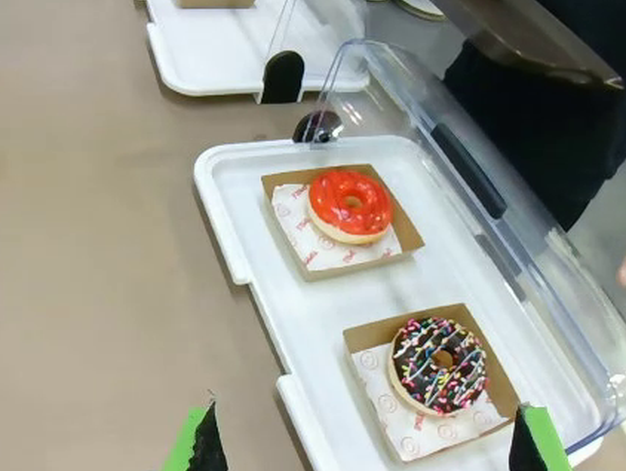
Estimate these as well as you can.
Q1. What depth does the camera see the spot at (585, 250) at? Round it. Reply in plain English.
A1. In this image, the depth of the spot at (585, 250) is roughly 2.19 metres.

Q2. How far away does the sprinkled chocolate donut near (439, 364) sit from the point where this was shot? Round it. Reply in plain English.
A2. Seen from the camera, the sprinkled chocolate donut near (439, 364) lies at a depth of 0.46 metres.

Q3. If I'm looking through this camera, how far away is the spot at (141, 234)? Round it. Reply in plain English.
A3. The depth of the spot at (141, 234) is 0.52 metres.

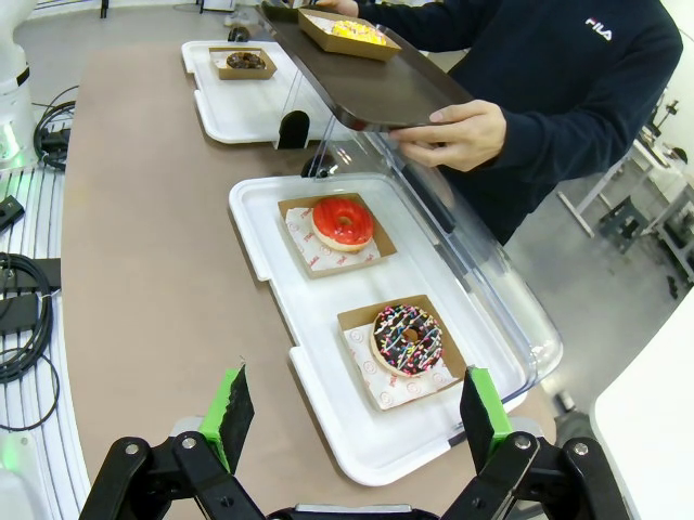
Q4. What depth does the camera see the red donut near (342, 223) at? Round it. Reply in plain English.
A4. In this image, the depth of the red donut near (342, 223) is roughly 0.57 metres.

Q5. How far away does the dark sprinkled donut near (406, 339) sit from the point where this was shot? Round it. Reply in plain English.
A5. Seen from the camera, the dark sprinkled donut near (406, 339) lies at a depth of 0.47 metres.

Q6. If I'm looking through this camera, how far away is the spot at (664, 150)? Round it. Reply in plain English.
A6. The depth of the spot at (664, 150) is 2.63 metres.

